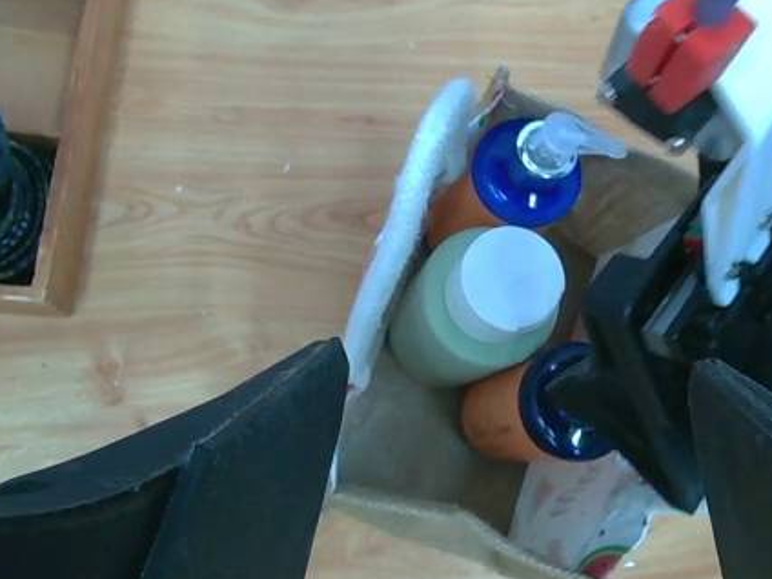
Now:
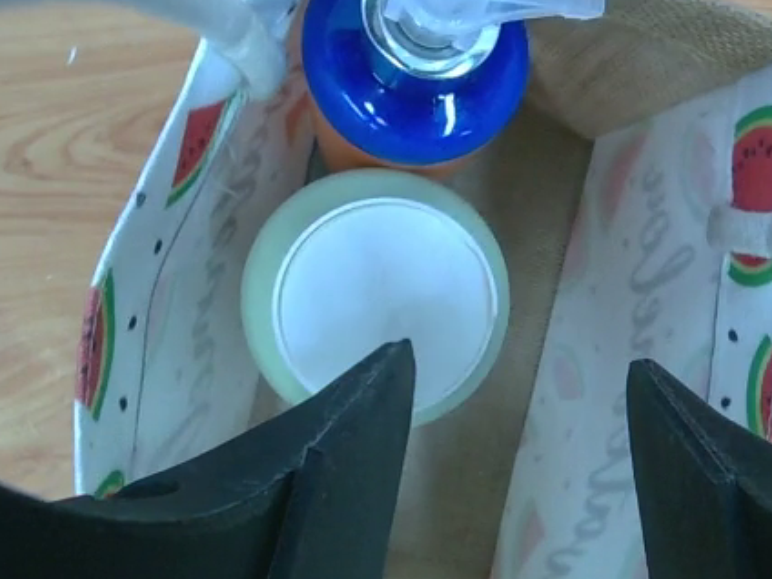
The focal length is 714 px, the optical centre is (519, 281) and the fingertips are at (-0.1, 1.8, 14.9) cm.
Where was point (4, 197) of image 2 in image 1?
[230, 244]
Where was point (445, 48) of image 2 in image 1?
[553, 164]
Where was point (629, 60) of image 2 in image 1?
[626, 199]
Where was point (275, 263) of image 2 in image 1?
[449, 261]
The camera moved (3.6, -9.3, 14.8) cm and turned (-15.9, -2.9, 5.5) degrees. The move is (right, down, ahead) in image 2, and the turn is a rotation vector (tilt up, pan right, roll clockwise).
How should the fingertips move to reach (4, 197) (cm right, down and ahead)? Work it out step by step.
Same point in image 1: (230, 244)
Lens distortion: small
Corrected for the turn = (230, 244) rotated by (15.9, 2.9, -5.5) degrees = (246, 68)
Disparity in x = 246 - 4 = 242 px
Pixels from centre = 246 - 519 = -273 px
Depth = (focal length · move right - pixels from centre · move ahead) / disparity = (714 · 3.6 - (-273) · 14.8) / 242 = (2570.4 - (-4040.4)) / 242 = 6610.8 / 242 = 27.3 cm
Right of the camera ≈ -20.0 cm
Down from the camera ≈ -3.3 cm
Offset = (right, down, depth) - fingertips = (-20.0, -3.3, 27.3) - (-0.1, 1.8, 14.9) = (-19.9, -5.1, 12.4) cm
Between the fingers? no
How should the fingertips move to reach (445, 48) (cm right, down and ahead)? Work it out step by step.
Same point in image 1: (553, 164)
Lens distortion: small
Corrected for the turn = (553, 164) rotated by (15.9, 2.9, -5.5) degrees = (572, -61)
Disparity in x = 572 - 445 = 127 px
Pixels from centre = 572 - 519 = 53 px
Depth = (focal length · move right - pixels from centre · move ahead) / disparity = (714 · 3.6 - 53 · 14.8) / 127 = (2570.4 - 784.4) / 127 = 1786 / 127 = 14.1 cm
Right of the camera = (x - centre x) · depth / focal length = (445 - 519) · 14.1 / 714 = -1.5 cm
Down from the camera = (y - centre y) · depth / focal length = (48 - 281) · 14.1 / 714 = -4.6 cm
Offset = (right, down, depth) - fingertips = (-1.5, -4.6, 14.1) - (-0.1, 1.8, 14.9) = (-1.4, -6.4, -0.8) cm
Between the fingers? no
